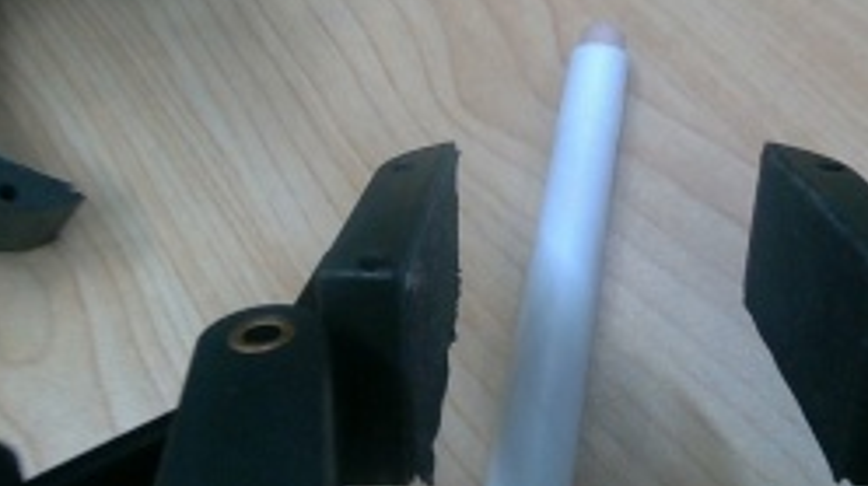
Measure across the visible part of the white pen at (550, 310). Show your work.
Actual size ≈ 1.2 cm
Edge pixels: (523, 306), (592, 318)
Size in the image = sqrt((592 - 523)^2 + (318 - 306)^2) = 70 px
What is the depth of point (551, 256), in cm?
13.0
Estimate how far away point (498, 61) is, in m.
0.174
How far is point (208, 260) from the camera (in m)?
0.147
